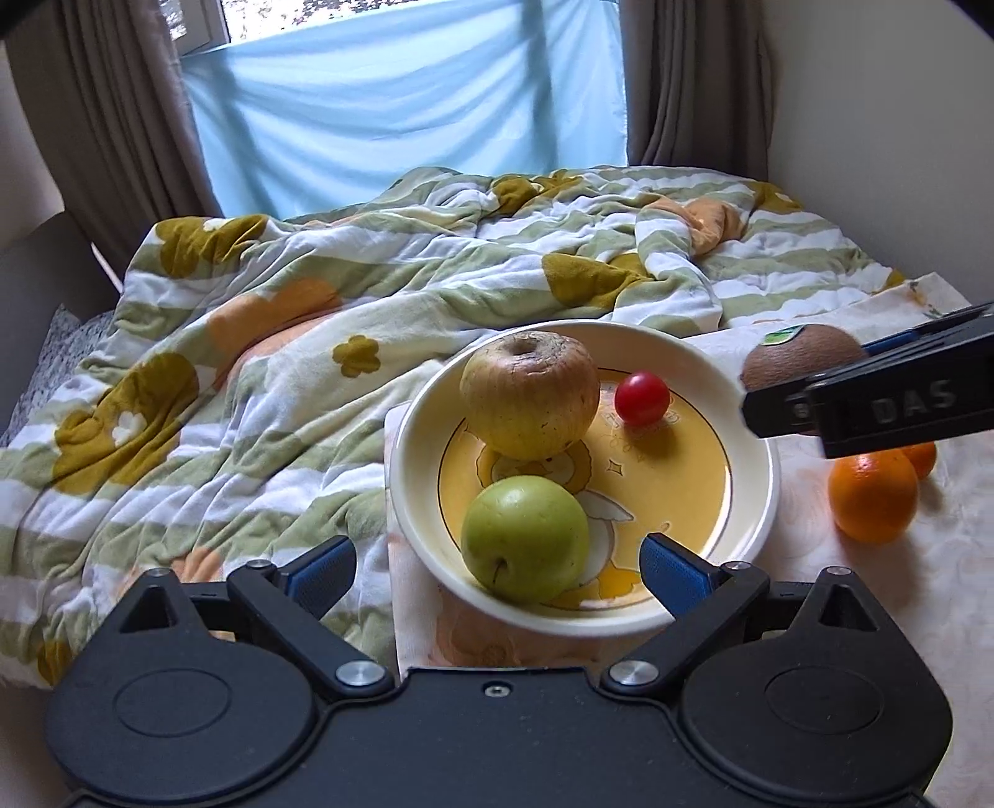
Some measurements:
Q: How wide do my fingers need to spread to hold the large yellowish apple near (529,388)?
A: Approx. 66 mm
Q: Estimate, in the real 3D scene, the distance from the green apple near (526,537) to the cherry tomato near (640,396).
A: Approx. 114 mm
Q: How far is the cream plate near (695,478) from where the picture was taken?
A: Approx. 229 mm
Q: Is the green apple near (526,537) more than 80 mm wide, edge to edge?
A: Nope
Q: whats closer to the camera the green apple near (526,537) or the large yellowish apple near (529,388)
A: The green apple
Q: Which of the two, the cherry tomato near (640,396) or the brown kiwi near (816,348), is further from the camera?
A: The cherry tomato
